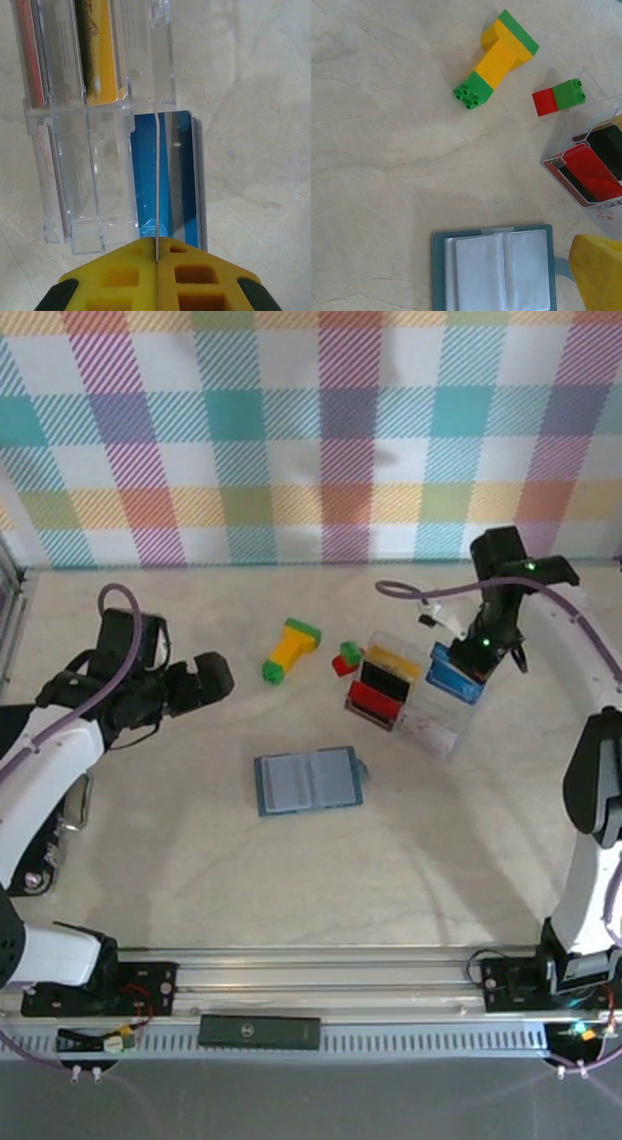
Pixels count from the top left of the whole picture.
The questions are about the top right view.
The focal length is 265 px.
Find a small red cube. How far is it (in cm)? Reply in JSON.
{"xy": [545, 103], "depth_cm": 34.4}
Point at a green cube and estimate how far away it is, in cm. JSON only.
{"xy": [569, 94], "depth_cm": 32.0}
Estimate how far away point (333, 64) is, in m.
0.258
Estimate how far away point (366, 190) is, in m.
0.254
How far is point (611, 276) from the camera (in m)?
0.073
